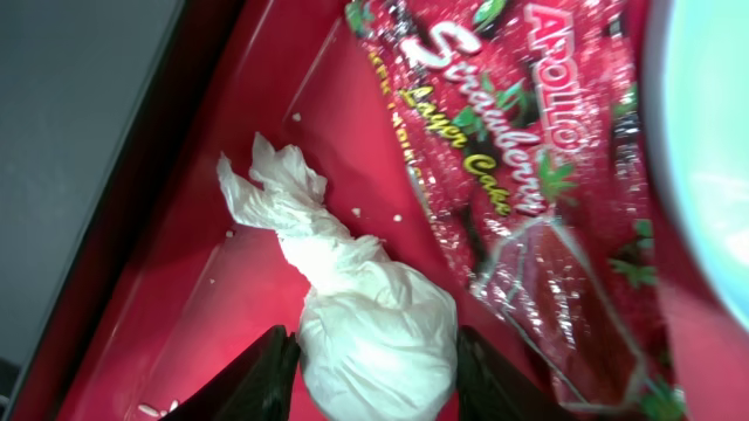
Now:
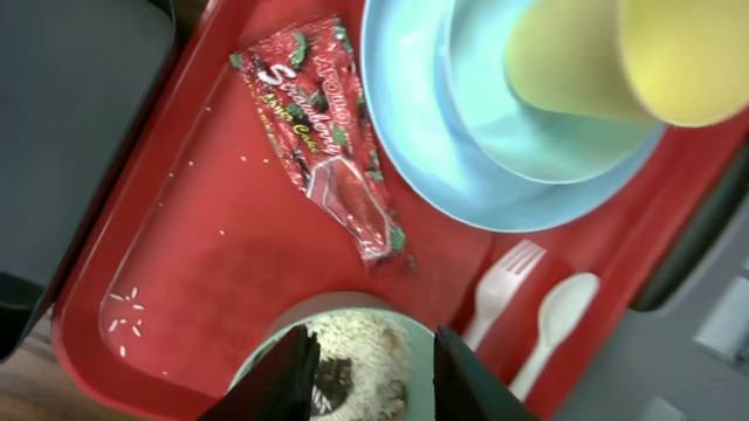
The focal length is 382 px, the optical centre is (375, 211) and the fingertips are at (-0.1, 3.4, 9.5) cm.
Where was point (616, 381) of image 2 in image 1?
out of view
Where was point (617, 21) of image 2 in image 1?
out of view
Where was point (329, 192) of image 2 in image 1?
[521, 292]
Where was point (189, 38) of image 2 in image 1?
out of view
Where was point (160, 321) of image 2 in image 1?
out of view
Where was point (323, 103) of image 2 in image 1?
[529, 108]
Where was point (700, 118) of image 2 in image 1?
out of view
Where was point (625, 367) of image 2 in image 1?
out of view
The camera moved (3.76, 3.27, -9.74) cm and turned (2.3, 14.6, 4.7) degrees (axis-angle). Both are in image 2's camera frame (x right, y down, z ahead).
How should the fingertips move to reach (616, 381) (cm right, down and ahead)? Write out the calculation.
In image 1: out of view, so can't triangulate
Depth ≈ 24.4 cm
Right of the camera ≈ 15.6 cm
Down from the camera ≈ 11.1 cm
From the fingertips = (right, down, depth) − fingertips = (15.6, 11.1, 24.4) − (-0.1, 3.4, 9.5) = (15.7, 7.7, 14.9) cm
If I closed now, would that point be between the fingertips? no
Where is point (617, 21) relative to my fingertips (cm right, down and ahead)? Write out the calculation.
In image 1: out of view, so can't triangulate
Depth ≈ 12.3 cm
Right of the camera = (x − centre x) × depth / focal length = (617 − 375) × 12.3 / 382 = 7.8 cm
Down from the camera = (y − centre y) × depth / focal length = (21 − 211) × 12.3 / 382 = -6.1 cm
From the fingertips = (right, down, depth) − fingertips = (7.8, -6.1, 12.3) − (-0.1, 3.4, 9.5) = (7.9, -9.5, 2.8) cm
If I closed now, would that point be between the fingertips? no
